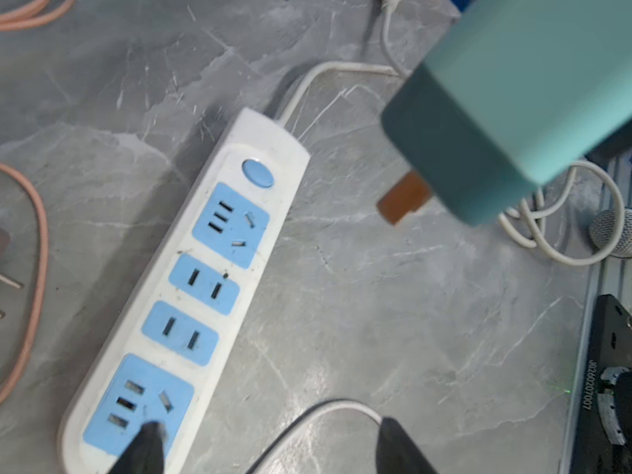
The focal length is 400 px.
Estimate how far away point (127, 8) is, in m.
0.257
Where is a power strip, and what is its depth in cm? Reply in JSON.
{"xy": [156, 373], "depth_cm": 17.4}
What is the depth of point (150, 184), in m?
0.229
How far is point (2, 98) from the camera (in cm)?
20.8
